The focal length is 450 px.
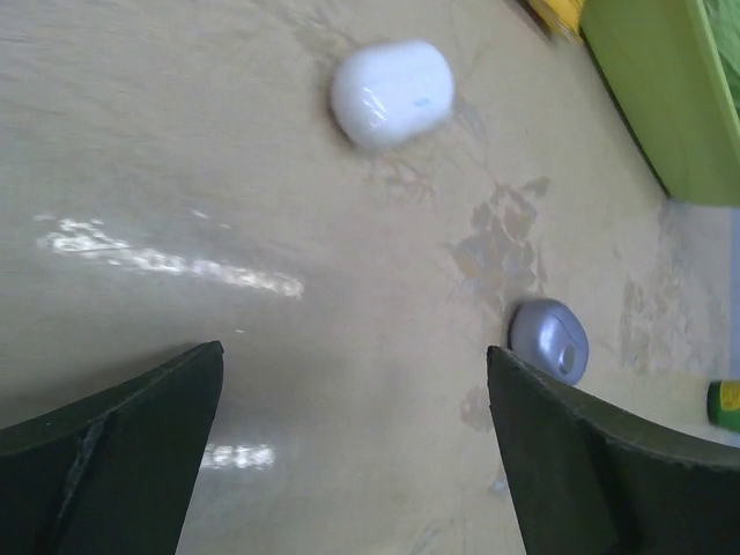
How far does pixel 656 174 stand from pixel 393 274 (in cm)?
37.9

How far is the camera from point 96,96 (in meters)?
0.13

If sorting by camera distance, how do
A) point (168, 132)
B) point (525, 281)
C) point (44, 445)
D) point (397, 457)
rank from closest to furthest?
1. point (44, 445)
2. point (168, 132)
3. point (397, 457)
4. point (525, 281)

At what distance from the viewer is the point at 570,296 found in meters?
0.33

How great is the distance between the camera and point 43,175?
0.12m

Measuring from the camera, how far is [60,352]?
127mm

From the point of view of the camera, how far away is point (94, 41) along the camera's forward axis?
0.441 ft

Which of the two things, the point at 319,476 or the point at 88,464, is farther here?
the point at 319,476

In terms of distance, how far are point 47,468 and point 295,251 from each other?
0.389 ft

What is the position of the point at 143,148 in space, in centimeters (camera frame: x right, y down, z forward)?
(-7.5, -4.2, 14.3)

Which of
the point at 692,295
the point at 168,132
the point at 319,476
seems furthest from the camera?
the point at 692,295

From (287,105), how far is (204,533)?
0.16 metres

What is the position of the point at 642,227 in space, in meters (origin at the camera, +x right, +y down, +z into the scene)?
(0.251, -0.051, 0.424)

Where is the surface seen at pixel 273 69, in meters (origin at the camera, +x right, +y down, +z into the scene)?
(-0.040, -0.082, 0.174)

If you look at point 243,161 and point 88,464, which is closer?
point 88,464

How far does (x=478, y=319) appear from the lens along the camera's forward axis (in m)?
0.25

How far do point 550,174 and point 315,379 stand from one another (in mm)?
225

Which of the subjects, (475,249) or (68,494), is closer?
(68,494)

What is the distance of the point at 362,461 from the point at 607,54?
34.7 centimetres

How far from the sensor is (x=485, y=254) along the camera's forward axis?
0.26 metres

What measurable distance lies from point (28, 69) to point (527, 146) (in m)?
0.26

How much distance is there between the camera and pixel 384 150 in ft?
0.69

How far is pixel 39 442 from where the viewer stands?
6.8cm
